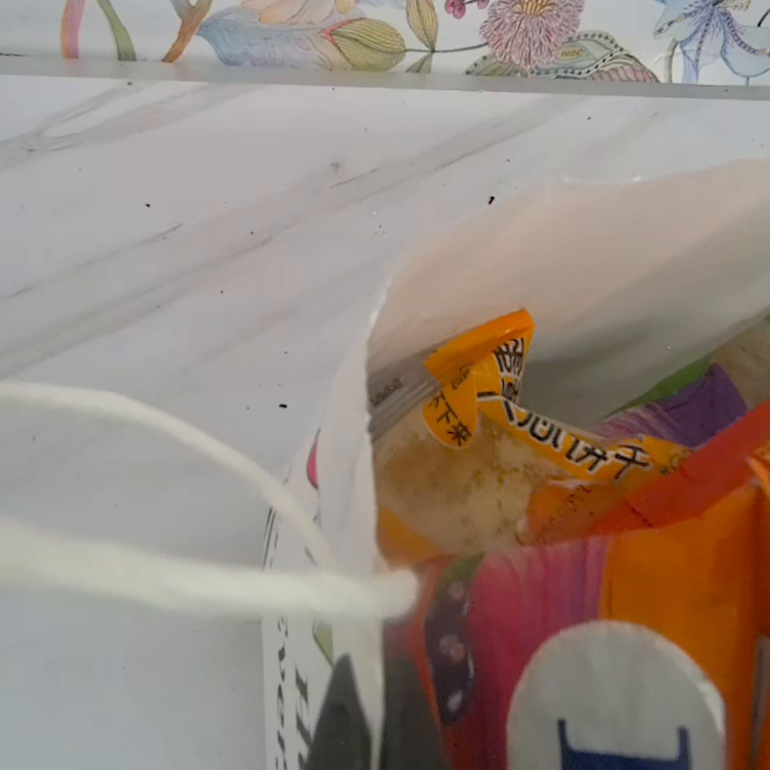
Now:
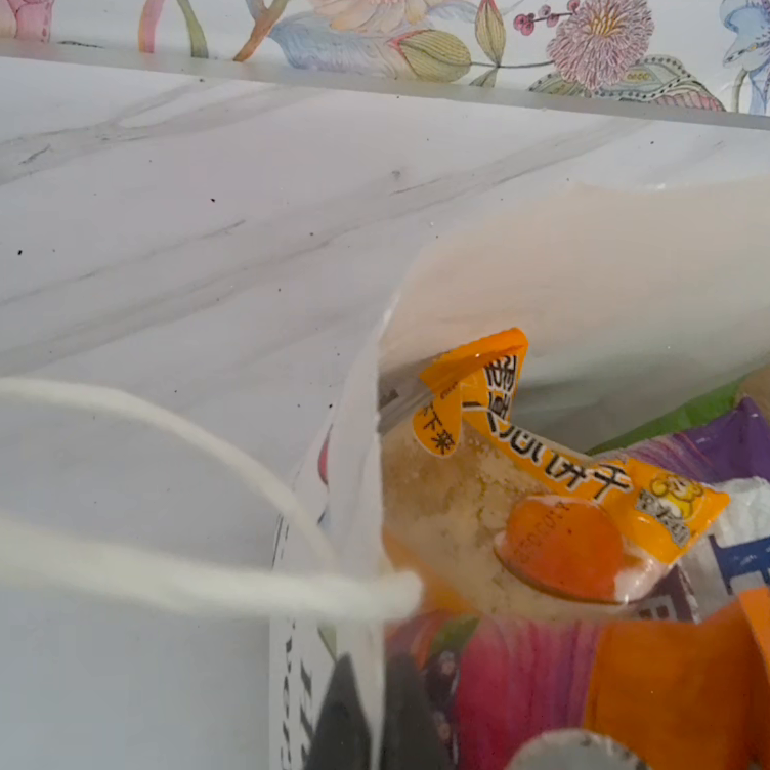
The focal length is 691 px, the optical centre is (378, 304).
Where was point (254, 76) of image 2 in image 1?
[184, 76]
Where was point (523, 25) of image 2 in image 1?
[454, 8]
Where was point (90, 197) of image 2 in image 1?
[18, 211]
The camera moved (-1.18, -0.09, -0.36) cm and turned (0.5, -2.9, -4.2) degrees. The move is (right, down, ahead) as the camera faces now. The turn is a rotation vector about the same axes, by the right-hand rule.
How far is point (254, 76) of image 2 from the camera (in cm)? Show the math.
Same point in image 1: (184, 76)
Lens distortion: small, but non-square pixels can throw off triangulation
Estimated depth ≈ 53.2 cm
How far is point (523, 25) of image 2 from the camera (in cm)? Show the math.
Same point in image 1: (454, 8)
Lens distortion: small, but non-square pixels can throw off triangulation
Estimated depth ≈ 56.0 cm
